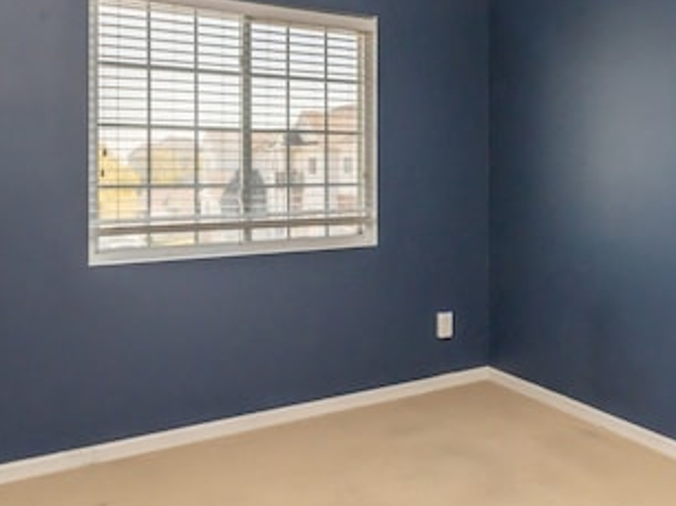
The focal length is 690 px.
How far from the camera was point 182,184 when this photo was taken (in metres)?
3.15

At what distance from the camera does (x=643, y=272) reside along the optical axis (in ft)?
9.59

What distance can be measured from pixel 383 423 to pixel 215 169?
1.42 m

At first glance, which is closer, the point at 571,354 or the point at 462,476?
the point at 462,476

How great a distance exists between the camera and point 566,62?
128 inches

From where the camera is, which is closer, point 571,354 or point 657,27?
point 657,27

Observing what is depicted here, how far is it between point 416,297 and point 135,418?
1470 millimetres

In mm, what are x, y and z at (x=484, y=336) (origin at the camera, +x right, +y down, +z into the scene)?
(849, 470, 3929)

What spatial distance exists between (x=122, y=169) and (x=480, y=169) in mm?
1883

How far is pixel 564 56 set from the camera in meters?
3.26

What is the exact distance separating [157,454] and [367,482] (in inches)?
37.1

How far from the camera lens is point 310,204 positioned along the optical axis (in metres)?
3.46

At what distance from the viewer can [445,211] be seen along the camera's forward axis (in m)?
3.75

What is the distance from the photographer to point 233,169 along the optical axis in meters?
3.27

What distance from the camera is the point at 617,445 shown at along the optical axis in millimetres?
2962

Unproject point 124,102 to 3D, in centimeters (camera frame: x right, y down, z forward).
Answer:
(-88, -64, 300)

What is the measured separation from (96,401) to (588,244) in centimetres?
227

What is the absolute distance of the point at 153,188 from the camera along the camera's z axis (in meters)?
3.09

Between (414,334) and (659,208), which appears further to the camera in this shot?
(414,334)

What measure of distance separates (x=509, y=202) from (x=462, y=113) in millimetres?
552

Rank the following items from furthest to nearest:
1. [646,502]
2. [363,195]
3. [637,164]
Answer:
[363,195] → [637,164] → [646,502]

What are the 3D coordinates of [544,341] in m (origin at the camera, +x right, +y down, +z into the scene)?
(1.07, 0.45, 3.53)

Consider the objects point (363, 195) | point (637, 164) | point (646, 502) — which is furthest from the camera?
point (363, 195)
